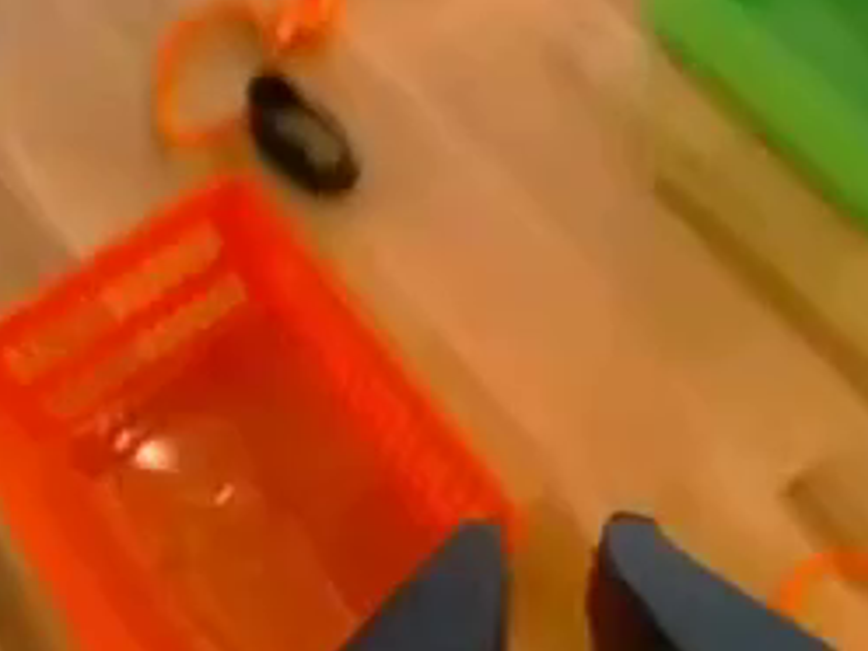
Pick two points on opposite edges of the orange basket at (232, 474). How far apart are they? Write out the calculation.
True size ≈ 11.1 cm
Edges: (48, 581), (388, 353)
Size in the image = √((388 − 48)² + (581 − 353)²) = 409 px
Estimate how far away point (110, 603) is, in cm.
32.3
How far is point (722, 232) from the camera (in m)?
0.393
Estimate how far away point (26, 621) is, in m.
0.357
